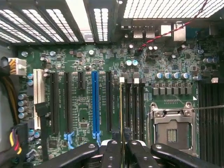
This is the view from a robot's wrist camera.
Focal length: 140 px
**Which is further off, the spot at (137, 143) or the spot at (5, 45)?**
The spot at (5, 45)

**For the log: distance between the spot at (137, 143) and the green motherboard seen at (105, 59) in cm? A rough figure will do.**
14 cm

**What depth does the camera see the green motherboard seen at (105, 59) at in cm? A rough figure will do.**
21 cm

